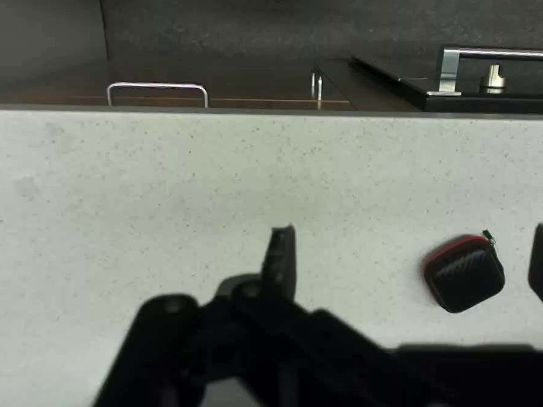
From the viewpoint of this photo, the black-and-red case is forty-five centimetres away.
To fit around the black-and-red case, the fingers should spread eight centimetres.
As the crow flies, the counter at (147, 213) to the black-and-red case at (464, 274) is thirty-one centimetres.
The distance between the lens and the counter is forty-two centimetres.
